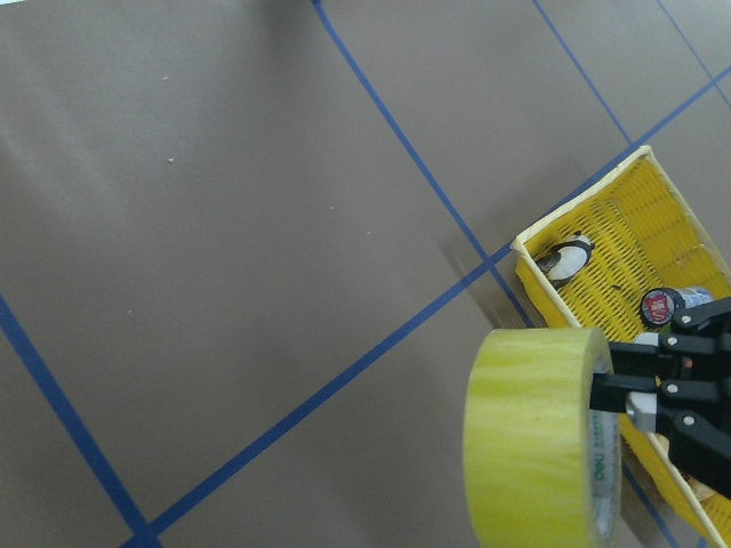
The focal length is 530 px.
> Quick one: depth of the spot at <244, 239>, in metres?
0.453 m
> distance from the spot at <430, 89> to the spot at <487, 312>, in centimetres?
27.4 cm
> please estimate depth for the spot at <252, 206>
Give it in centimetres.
46.7 cm
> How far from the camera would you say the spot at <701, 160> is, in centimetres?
88.8 cm
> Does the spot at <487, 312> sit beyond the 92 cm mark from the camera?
No
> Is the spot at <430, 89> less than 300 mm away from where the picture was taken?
No
